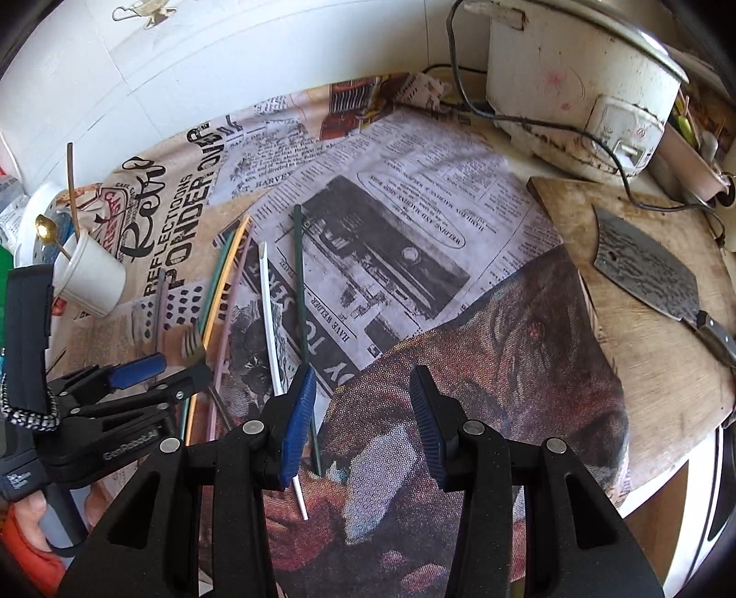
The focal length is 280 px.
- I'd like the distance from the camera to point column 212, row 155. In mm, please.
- approximately 355 millimeters
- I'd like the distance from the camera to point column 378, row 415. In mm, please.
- approximately 179 millimeters
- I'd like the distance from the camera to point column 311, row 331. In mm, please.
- approximately 211 millimeters
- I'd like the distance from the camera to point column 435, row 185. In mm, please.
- approximately 255 millimeters
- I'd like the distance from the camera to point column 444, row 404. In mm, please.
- approximately 89 millimeters
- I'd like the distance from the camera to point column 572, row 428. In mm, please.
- approximately 144 millimeters
